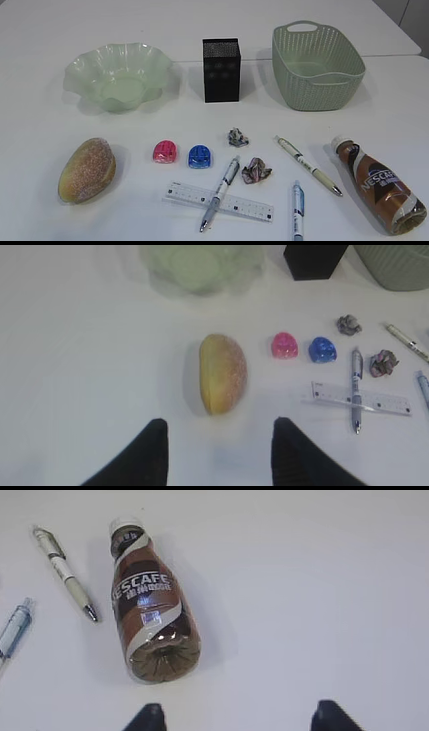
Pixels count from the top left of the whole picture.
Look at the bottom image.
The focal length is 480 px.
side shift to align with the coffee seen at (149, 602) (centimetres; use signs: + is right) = -6
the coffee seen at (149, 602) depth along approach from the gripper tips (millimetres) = 231
